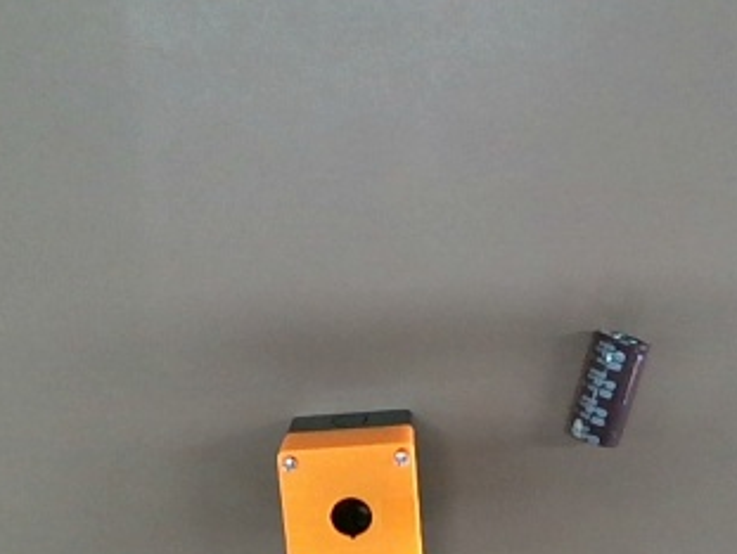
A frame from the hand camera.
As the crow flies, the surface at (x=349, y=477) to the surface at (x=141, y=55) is 25.3 cm.
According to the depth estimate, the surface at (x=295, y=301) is 52.6 cm from the camera.
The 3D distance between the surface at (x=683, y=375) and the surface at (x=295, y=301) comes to 22.9 cm.
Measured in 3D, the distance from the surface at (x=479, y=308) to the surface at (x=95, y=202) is 22.4 cm.
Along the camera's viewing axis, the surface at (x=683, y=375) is 52.3 cm out.
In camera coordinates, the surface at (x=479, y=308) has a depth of 52.2 cm.
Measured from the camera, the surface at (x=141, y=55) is 50.9 cm away.
